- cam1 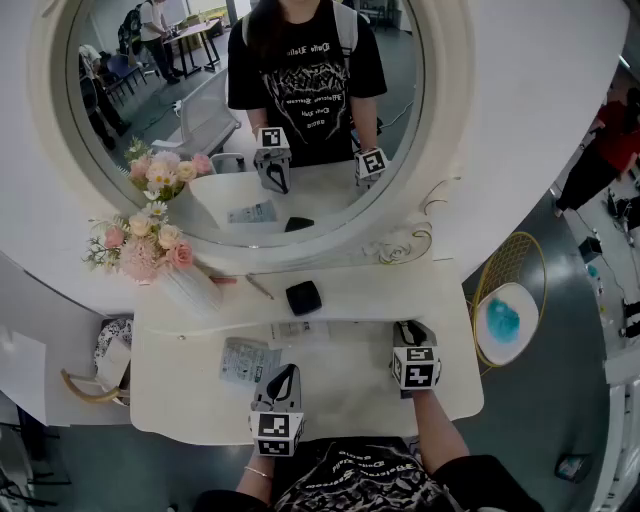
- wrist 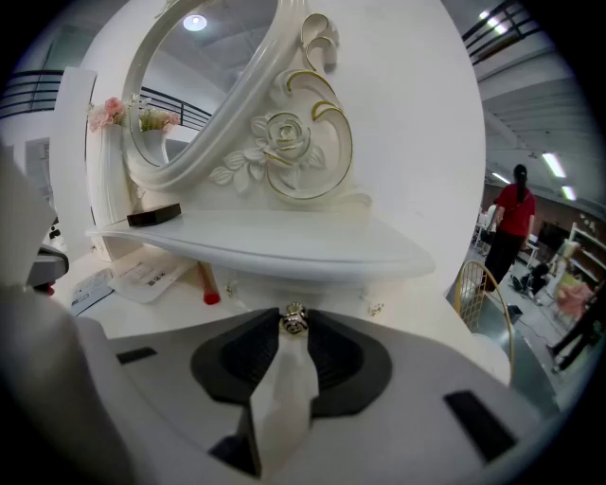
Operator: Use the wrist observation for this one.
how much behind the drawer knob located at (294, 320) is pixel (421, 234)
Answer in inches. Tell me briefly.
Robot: 3.7 in behind.
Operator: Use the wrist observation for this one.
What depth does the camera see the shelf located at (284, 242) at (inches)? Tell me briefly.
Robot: Its depth is about 3.9 in.
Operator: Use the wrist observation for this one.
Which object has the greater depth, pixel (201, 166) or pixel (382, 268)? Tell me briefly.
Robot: Pixel (201, 166) is the farther one.
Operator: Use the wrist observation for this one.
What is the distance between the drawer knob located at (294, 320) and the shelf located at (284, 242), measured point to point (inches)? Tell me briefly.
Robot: Estimated: 2.4 in.
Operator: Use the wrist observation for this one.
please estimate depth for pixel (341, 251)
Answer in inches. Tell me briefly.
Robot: Depth: 3.4 in.
